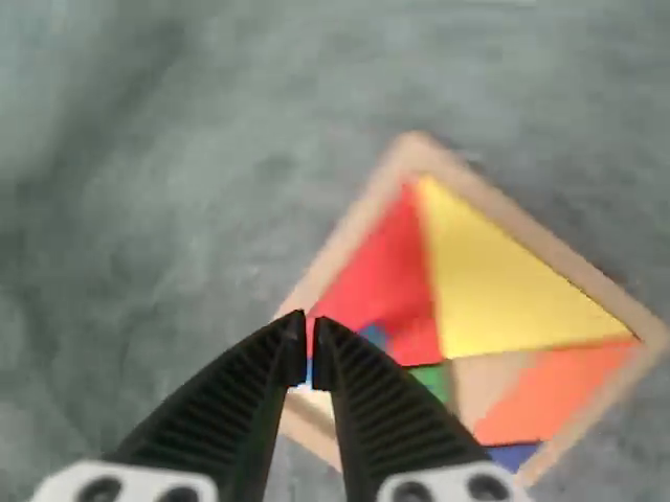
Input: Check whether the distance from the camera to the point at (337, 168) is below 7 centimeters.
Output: Nope
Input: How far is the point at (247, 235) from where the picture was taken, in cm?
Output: Close to 17.6 centimeters.
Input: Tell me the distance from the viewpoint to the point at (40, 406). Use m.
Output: I'd say 0.189 meters.
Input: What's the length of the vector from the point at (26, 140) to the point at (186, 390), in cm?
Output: My estimate is 13.2 centimeters.
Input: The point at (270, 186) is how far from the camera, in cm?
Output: Roughly 17.3 centimeters from the viewpoint.
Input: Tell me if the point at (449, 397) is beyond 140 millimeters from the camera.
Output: Yep
